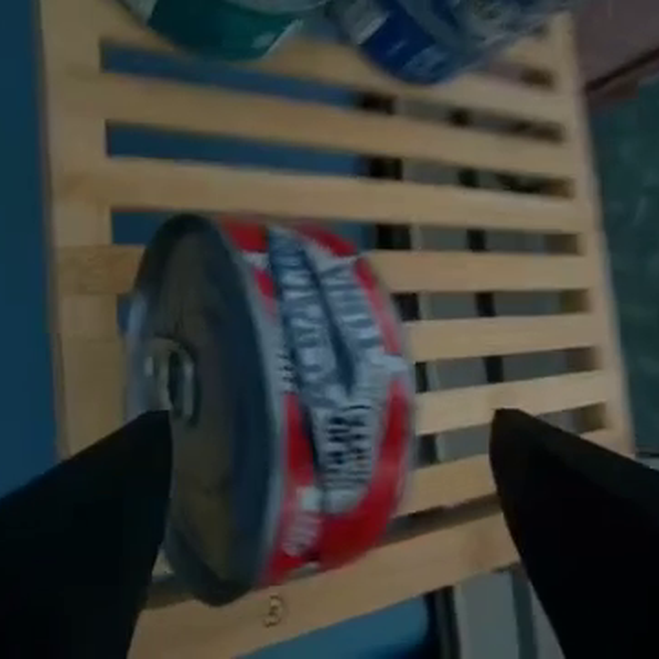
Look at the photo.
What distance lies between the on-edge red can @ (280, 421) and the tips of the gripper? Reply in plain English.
About 13mm from the on-edge red can @ (280, 421).
